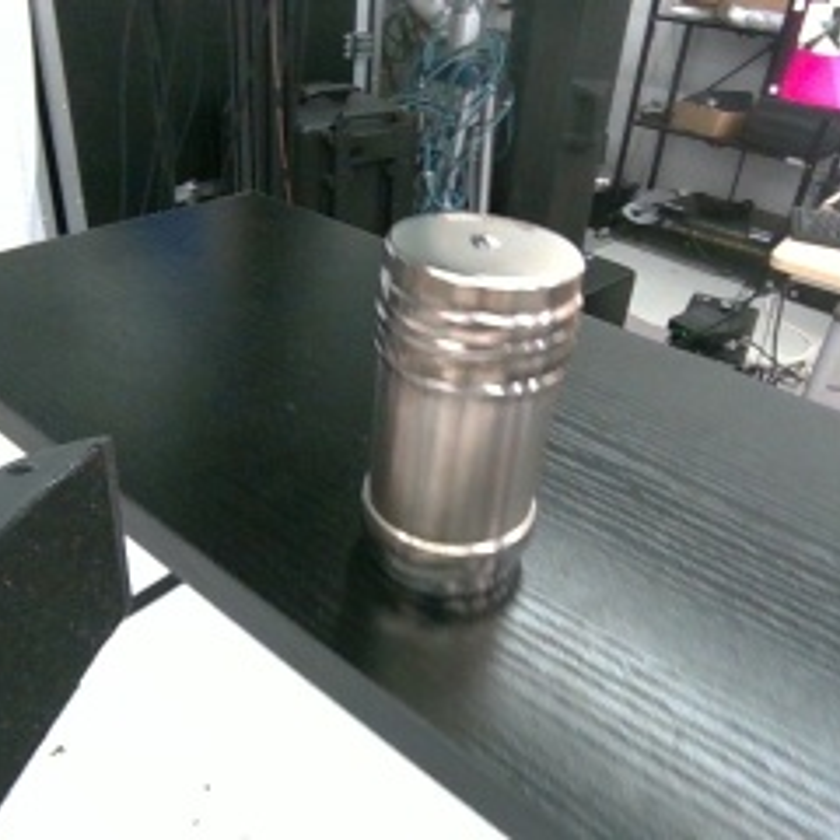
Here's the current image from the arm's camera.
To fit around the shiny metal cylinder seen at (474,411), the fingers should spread 3.7 centimeters.
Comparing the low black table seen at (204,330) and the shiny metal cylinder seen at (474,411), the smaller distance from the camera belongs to the shiny metal cylinder.
